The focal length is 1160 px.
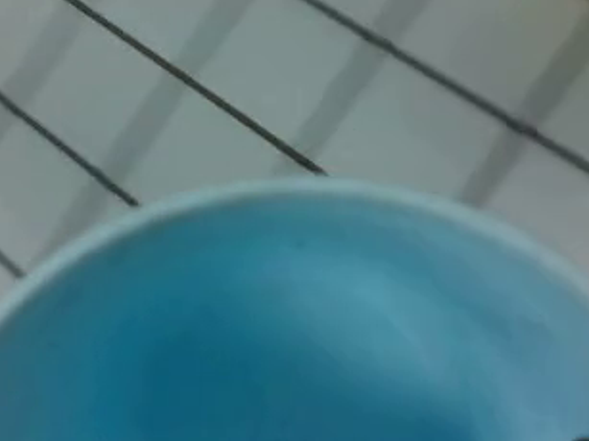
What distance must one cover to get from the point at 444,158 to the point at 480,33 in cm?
3.4

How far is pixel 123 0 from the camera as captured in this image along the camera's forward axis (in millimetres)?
344

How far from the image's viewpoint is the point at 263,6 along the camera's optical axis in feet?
1.08

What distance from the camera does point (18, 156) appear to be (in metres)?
0.35

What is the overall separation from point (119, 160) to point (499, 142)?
0.11 meters

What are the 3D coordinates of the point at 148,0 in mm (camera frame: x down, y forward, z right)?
(-66, 341, -43)

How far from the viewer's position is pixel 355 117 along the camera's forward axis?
0.31 meters

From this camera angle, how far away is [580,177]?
0.29 m

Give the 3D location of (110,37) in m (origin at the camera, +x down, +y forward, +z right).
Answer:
(-0.055, 0.344, -0.055)

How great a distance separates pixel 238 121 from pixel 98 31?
57 millimetres

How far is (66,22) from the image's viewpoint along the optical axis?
0.35m

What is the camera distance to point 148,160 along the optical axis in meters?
0.33

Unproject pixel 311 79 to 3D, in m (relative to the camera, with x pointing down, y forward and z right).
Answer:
(-0.039, 0.319, 0.005)

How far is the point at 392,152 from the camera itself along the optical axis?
307mm

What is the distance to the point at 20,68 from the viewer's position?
0.35 metres
